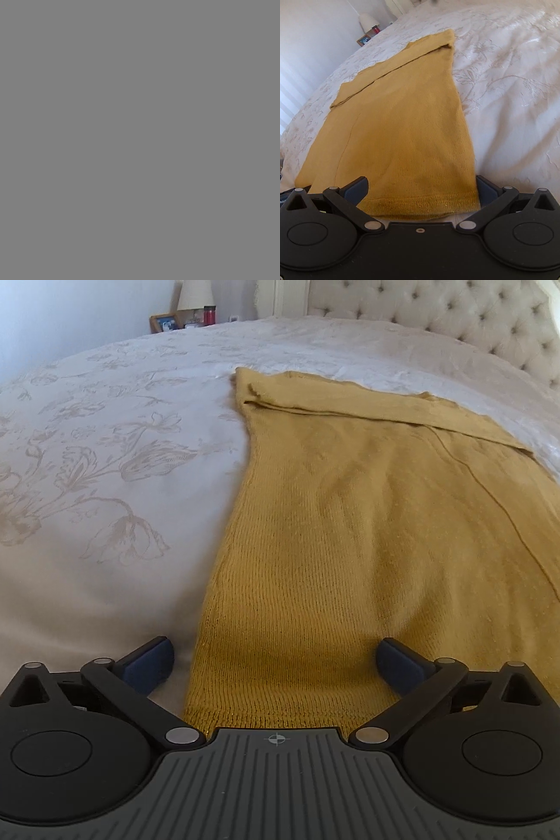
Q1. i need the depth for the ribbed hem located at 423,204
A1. 123 mm.

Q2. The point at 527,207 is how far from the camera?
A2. 60 mm.

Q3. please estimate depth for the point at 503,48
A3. 196 mm.

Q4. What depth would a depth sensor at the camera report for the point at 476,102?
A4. 156 mm.

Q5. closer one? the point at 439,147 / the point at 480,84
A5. The point at 439,147.

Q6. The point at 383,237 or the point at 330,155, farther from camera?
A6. The point at 330,155.

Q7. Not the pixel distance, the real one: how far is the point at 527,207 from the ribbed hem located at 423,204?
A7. 82 mm.

